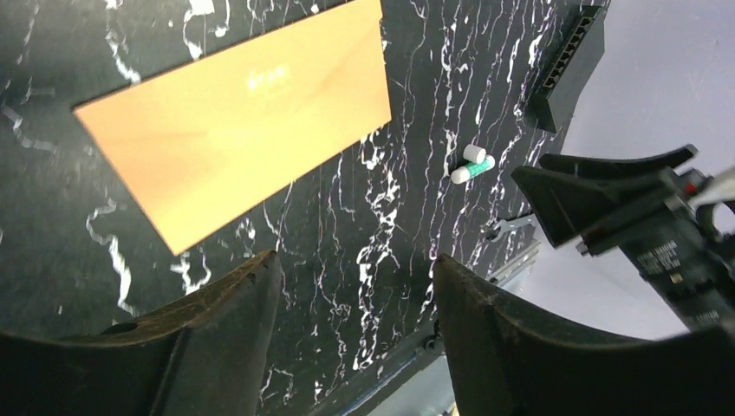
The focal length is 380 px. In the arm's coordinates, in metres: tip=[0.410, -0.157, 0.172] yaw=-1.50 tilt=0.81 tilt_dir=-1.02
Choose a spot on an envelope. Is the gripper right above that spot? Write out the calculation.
Envelope: at (212, 133)
Spot straight below the gripper: (199, 151)
Offset right in the picture ≈ 0.011 m
Offset up in the picture ≈ 0.010 m
Picture right, in the arm's axes = (cos(yaw), sin(yaw)) = (cos(-1.50), sin(-1.50)) = (0.071, -0.997)
Picture up, in the arm's axes = (-sin(yaw), cos(yaw)) = (0.997, 0.071)
Move = offset right · picture right + offset up · picture up = 0.011 · (0.071, -0.997) + 0.010 · (0.997, 0.071) = (0.011, -0.010) m
New position = tip + move = (0.410, -0.157) + (0.011, -0.010) = (0.421, -0.167) m
Distance to move = √(0.011² + (-0.010)²) = 0.015 m
Lined up (within 0.02 m)? 0.015 < 0.02, so yes
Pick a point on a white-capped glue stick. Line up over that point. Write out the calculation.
White-capped glue stick: at (465, 172)
Spot straight below the gripper: (199, 151)
Offset right in the picture ≈ 0.310 m
Offset up in the picture ≈ -0.106 m
Picture right, in the arm's axes = (cos(yaw), sin(yaw)) = (cos(-1.50), sin(-1.50)) = (0.071, -0.997)
Picture up, in the arm's axes = (-sin(yaw), cos(yaw)) = (0.997, 0.071)
Move = offset right · picture right + offset up · picture up = 0.310 · (0.071, -0.997) + (-0.106) · (0.997, 0.071) = (-0.084, -0.317) m
New position = tip + move = (0.410, -0.157) + (-0.084, -0.317) = (0.326, -0.474) m
Distance to move = √((-0.084)² + (-0.317)²) = 0.328 m
Lined up before moving (within 0.02 m)? 0.328 ≥ 0.02, so no
